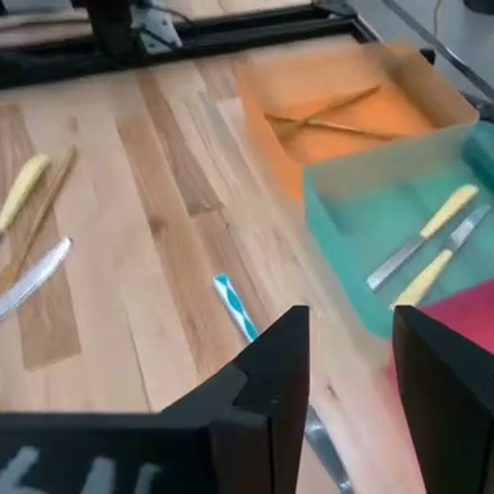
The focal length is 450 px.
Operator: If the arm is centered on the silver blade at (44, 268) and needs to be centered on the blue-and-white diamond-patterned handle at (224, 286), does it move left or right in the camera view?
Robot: right
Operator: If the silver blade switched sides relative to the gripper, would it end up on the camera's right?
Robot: yes
